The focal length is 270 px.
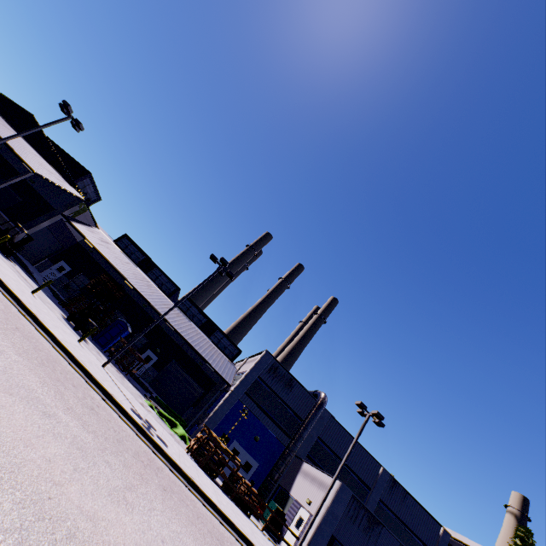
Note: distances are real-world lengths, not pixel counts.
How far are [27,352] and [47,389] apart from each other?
1.92 m

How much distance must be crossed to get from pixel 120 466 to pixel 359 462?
1029 inches

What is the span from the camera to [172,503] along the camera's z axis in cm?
838

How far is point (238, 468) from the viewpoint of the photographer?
1684cm

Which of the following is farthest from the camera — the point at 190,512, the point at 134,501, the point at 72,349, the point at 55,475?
the point at 72,349

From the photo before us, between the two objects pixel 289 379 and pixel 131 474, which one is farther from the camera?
pixel 289 379

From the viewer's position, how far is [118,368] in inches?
928

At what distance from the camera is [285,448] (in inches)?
946

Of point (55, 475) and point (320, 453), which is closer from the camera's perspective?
point (55, 475)

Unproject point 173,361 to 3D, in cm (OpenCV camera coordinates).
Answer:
(-1142, 1014, 3136)

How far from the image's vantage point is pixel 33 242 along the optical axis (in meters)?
27.8

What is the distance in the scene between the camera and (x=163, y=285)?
3691cm

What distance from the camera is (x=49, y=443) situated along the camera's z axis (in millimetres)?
5363

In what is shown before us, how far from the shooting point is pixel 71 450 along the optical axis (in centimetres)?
587

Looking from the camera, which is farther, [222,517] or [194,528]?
[222,517]

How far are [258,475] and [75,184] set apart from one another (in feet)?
110

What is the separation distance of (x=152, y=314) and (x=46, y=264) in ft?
41.8

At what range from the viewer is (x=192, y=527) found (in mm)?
8133

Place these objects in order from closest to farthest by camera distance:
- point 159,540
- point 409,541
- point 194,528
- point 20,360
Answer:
point 159,540, point 20,360, point 194,528, point 409,541

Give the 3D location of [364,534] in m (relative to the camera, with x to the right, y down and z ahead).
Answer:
(5.73, 16.33, 17.05)

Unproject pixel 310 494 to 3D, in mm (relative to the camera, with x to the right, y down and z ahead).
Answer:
(2675, 15598, 19234)

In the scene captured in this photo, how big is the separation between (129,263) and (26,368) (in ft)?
89.1

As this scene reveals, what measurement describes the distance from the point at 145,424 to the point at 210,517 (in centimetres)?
487
